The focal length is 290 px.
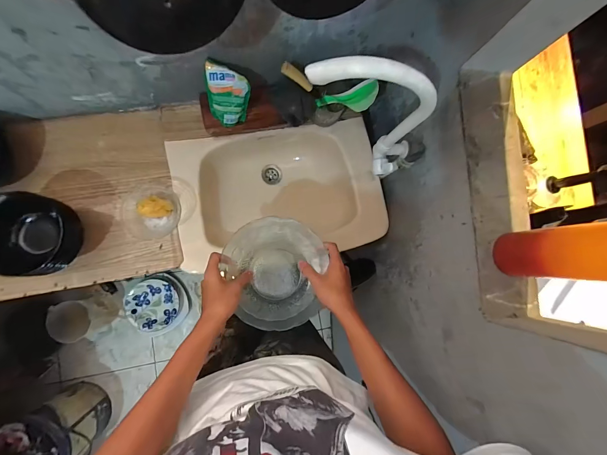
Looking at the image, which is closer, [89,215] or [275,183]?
[89,215]

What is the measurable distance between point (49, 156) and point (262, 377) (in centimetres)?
68.1

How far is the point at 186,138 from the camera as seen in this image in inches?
28.20

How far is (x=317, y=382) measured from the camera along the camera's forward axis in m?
0.48

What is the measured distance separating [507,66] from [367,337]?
509 mm

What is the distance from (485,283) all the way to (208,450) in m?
0.43

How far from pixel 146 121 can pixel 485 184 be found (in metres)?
0.73

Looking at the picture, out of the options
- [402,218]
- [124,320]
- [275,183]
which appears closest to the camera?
[402,218]

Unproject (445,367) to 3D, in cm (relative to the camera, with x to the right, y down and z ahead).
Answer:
(26.0, 25.6, 53.8)

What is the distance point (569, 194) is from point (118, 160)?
1299 millimetres

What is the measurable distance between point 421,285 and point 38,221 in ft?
2.57

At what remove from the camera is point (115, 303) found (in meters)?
1.38

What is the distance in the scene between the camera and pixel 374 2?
1.675 ft

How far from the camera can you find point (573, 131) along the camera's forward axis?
2.970ft

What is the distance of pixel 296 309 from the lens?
58.7 cm

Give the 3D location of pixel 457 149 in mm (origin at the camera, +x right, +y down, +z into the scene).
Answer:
(259, -131, 495)

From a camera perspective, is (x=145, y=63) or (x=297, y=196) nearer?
(x=145, y=63)

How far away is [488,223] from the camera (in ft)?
1.53

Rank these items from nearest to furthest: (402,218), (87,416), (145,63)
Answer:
(145,63) → (402,218) → (87,416)

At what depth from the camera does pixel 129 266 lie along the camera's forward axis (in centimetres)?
66.9

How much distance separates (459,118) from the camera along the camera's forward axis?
486 millimetres

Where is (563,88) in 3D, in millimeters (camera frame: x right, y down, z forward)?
(825, -442, 933)

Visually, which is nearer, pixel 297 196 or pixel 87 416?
pixel 297 196
